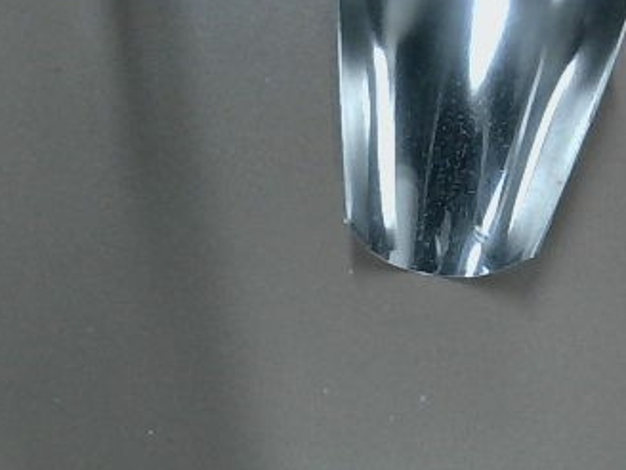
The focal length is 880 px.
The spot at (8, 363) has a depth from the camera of thirty-three centimetres.
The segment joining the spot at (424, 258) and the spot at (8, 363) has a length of sixteen centimetres.
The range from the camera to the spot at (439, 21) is thirty centimetres.
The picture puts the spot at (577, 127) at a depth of thirty centimetres.
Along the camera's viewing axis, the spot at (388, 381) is thirty-two centimetres out.
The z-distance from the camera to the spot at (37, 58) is thirty-four centimetres.
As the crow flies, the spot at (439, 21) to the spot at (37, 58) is fifteen centimetres.
